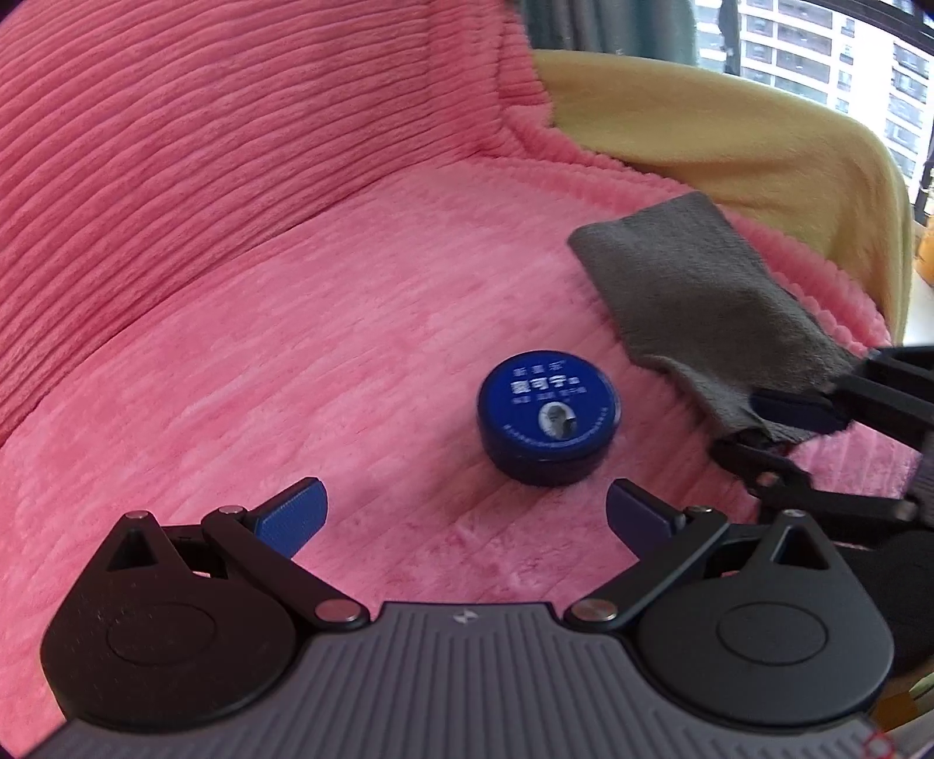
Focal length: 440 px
> Where should a highlight box go to cover the grey suede-like cloth at 699,309, left or right?
right
> If the gripper is at the image centre, which way, left or right, must it move in the image to get away from the grey suede-like cloth at 699,309?
left
